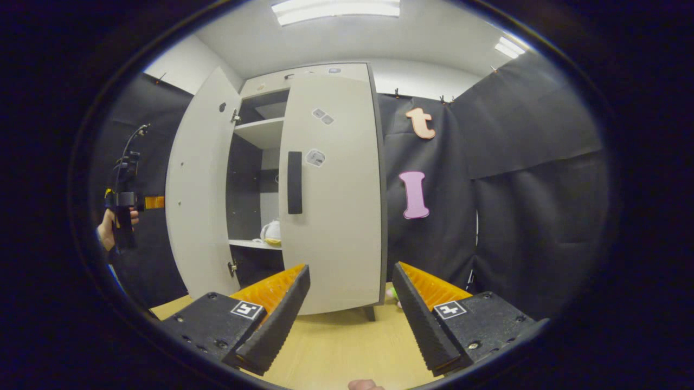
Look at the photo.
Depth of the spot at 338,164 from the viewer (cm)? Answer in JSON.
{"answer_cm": 42.0}

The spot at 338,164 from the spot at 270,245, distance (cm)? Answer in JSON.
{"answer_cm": 32.3}

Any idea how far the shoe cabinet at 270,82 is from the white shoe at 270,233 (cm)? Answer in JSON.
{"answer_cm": 65.1}

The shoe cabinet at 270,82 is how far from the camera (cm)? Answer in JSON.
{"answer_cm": 48.5}

